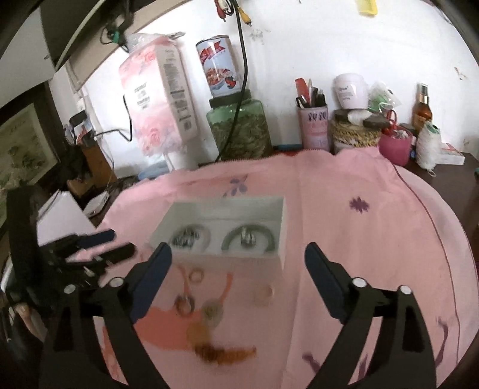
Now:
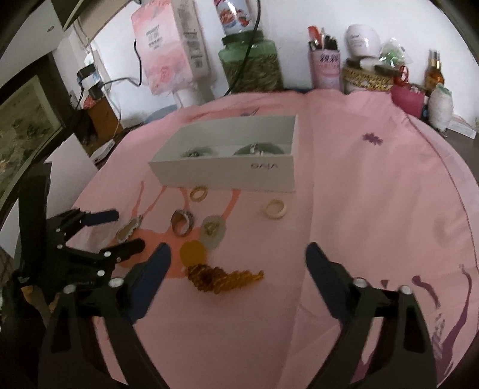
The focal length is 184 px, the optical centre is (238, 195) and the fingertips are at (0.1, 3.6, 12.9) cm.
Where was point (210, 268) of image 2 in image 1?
[212, 345]
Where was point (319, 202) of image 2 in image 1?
[305, 280]
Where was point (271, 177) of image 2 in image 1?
[260, 268]
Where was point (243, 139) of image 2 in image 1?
[234, 220]
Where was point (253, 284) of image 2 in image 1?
[248, 357]
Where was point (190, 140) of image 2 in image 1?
[183, 217]
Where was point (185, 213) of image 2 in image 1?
[186, 297]
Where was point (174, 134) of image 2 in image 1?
[167, 210]
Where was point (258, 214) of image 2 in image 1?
[250, 298]
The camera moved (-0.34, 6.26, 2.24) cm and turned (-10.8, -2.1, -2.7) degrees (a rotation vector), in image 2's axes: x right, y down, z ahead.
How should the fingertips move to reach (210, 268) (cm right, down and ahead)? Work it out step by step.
Match in image 1: (212, 345)
Lens distortion: too large to triangulate
Estimated depth ≈ 13.7 cm
Right of the camera ≈ -2.2 cm
Down from the camera ≈ 5.8 cm
From the fingertips = (right, down, depth) − fingertips = (-2.2, 5.8, 13.7) − (0.1, 3.6, 12.9) = (-2.3, 2.2, 0.8) cm
Between the fingers? no
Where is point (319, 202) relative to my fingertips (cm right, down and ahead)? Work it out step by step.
Match in image 1: (305, 280)
Lens distortion: too large to triangulate
Estimated depth ≈ 16.7 cm
Right of the camera ≈ 7.9 cm
Down from the camera ≈ 0.7 cm
From the fingertips = (right, down, depth) − fingertips = (7.9, 0.7, 16.7) − (0.1, 3.6, 12.9) = (7.8, -2.9, 3.8) cm
Between the fingers? no
